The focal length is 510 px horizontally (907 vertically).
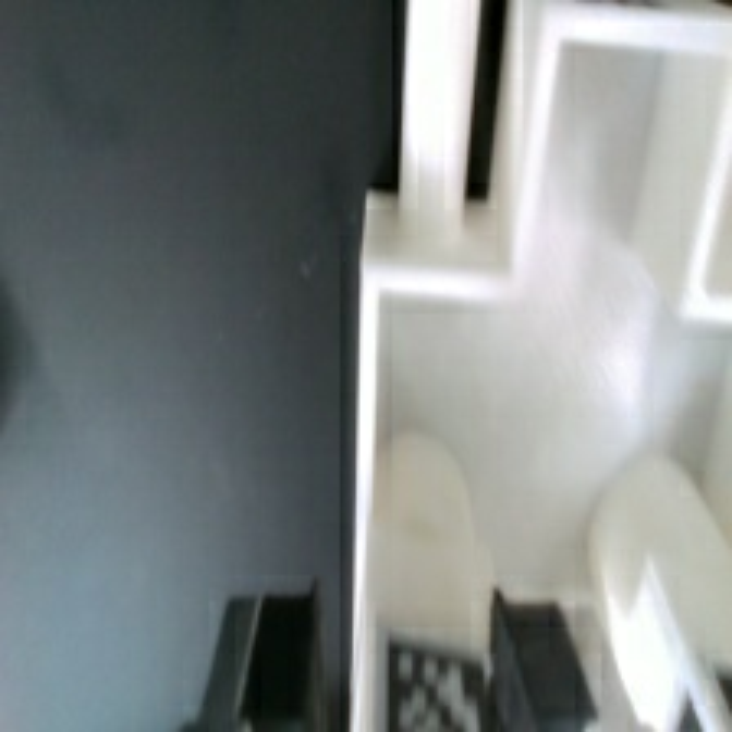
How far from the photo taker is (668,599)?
121 mm

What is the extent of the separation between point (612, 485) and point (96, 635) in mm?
172

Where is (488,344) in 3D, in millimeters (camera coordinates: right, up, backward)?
(33, 2, -145)

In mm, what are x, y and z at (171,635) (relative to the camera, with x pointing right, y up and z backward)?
(-69, -53, -178)

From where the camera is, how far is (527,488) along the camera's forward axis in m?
0.157

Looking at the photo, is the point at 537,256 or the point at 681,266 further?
the point at 537,256

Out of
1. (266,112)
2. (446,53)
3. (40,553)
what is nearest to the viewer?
(446,53)

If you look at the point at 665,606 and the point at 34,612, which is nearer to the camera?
the point at 665,606

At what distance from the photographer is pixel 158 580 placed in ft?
0.564

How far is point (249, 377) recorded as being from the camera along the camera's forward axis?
0.498ft

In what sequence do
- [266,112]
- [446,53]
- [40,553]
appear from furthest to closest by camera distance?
1. [40,553]
2. [266,112]
3. [446,53]

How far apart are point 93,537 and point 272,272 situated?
0.082 meters

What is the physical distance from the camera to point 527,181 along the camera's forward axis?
4.40 inches

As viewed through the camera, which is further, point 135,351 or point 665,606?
point 135,351

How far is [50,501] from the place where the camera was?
0.542ft

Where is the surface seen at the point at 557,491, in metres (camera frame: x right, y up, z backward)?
(0.056, -0.022, -0.157)

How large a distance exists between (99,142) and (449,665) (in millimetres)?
114

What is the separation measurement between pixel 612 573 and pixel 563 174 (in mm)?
64

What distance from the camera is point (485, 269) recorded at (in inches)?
4.43

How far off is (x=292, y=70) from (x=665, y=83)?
9.0 centimetres

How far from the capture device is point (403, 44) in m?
0.127

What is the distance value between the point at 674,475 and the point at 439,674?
0.081m

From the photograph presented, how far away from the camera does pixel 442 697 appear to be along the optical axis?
11.2cm
